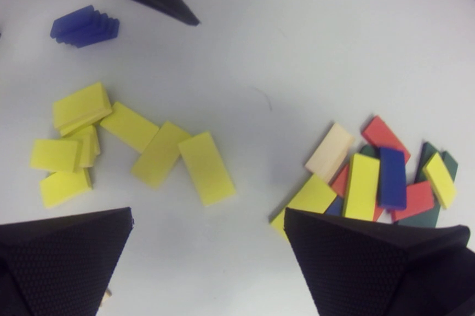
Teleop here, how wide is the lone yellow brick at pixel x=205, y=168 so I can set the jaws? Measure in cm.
2.1cm
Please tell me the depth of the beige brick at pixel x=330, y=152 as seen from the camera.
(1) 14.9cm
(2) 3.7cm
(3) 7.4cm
1
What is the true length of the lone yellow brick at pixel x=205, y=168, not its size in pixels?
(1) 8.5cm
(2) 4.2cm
2
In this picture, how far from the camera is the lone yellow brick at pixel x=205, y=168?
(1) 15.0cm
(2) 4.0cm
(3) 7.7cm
1
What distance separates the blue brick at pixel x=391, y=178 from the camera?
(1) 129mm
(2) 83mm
1
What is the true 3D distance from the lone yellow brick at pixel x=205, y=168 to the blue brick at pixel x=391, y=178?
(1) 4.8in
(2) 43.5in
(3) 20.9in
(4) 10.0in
1
